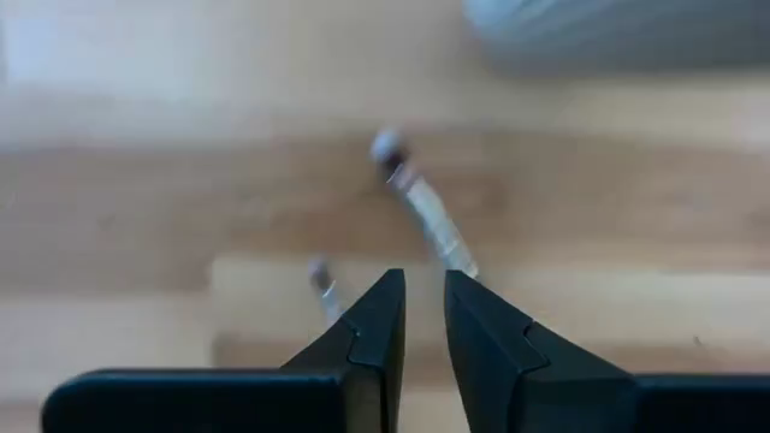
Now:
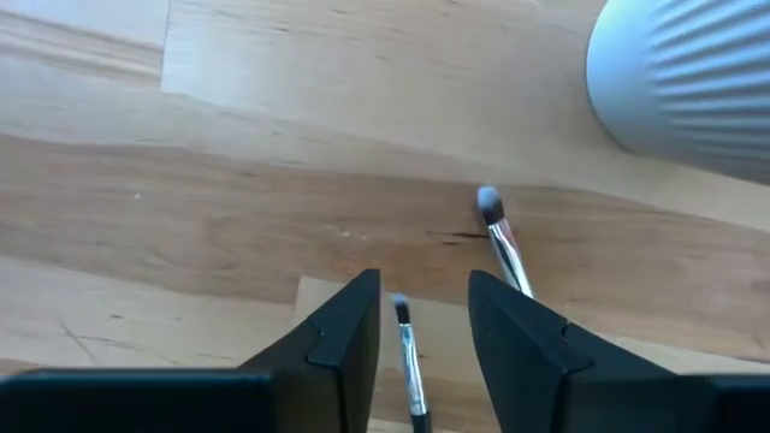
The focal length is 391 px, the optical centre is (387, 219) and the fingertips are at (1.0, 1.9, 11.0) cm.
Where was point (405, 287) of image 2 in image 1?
[324, 253]
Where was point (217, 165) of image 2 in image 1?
[94, 153]
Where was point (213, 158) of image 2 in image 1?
[88, 146]
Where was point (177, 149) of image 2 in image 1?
[45, 143]
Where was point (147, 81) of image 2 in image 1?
out of view
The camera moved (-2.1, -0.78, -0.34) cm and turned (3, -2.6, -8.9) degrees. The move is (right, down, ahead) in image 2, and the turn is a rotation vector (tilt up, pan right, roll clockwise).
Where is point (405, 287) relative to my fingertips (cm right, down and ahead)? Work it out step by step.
Same point in image 1: (324, 253)
Lens distortion: small
With the camera's turn undone = (324, 253) rotated by (-3, 2.6, 8.9) degrees = (336, 265)
Shift in x = 336 − 405 = -69 px
Pixels from centre = 336 − 387 = -51 px
Depth = (focal length × move right − pixels from centre × move ahead) ÷ shift = (391 × (-2.1) − (-51) × (-0.34)) ÷ (-69) = (-821.1 − 17.34) ÷ (-69) = -838.44 ÷ (-69) = 12.2 cm
Right of the camera = (x − centre x) × depth ÷ focal length = (405 − 387) × 12.2 ÷ 391 = 0.6 cm
Down from the camera = (y − centre y) × depth ÷ focal length = (287 − 219) × 12.2 ÷ 391 = 2.1 cm
Offset = (right, down, depth) − fingertips = (0.6, 2.1, 12.2) − (1.0, 1.9, 11.0) = (-0.4, 0.2, 1.2) cm
Between the fingers? maybe
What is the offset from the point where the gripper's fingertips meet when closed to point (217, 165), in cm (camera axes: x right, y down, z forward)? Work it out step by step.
Same point in image 1: (94, 153)
Lens distortion: small
With the camera's turn undone = (94, 153) rotated by (-3, 2.6, 8.9) degrees = (135, 134)
Shift in x = 135 − 217 = -82 px
Pixels from centre = 135 − 387 = -252 px
Depth = (focal length × move right − pixels from centre × move ahead) ÷ shift = (391 × (-2.1) − (-252) × (-0.34)) ÷ (-82) = (-821.1 − 85.68) ÷ (-82) = -906.78 ÷ (-82) = 11.1 cm
Right of the camera = (x − centre x) × depth ÷ focal length = (217 − 387) × 11.1 ÷ 391 = -4.8 cm
Down from the camera = (y − centre y) × depth ÷ focal length = (165 − 219) × 11.1 ÷ 391 = -1.5 cm
Offset = (right, down, depth) − fingertips = (-4.8, -1.5, 11.1) − (1.0, 1.9, 11.0) = (-5.8, -3.4, 0.1) cm
Between the fingers? no
